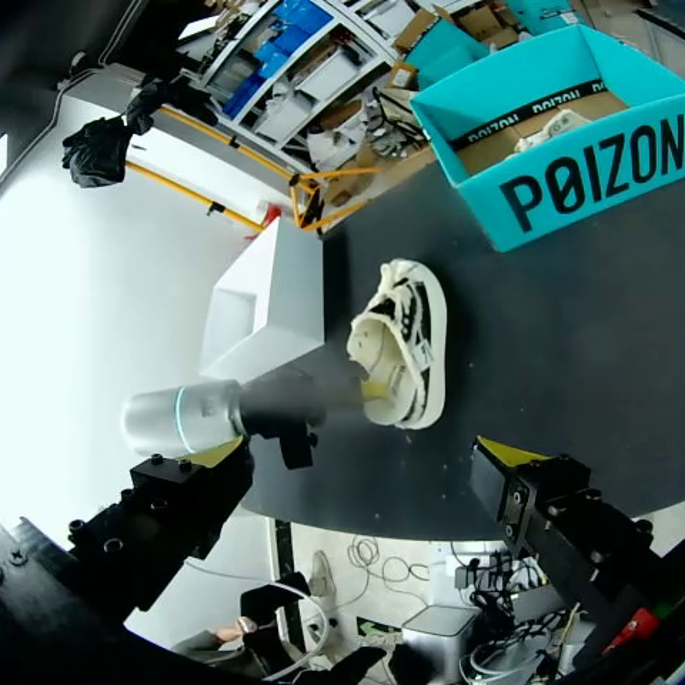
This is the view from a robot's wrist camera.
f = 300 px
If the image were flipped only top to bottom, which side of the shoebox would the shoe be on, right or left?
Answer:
Left.
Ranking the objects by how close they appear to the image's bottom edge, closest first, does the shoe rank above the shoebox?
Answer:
Yes.
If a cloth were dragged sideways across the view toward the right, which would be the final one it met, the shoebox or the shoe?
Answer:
The shoebox.
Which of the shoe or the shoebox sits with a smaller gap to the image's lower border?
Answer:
The shoe.
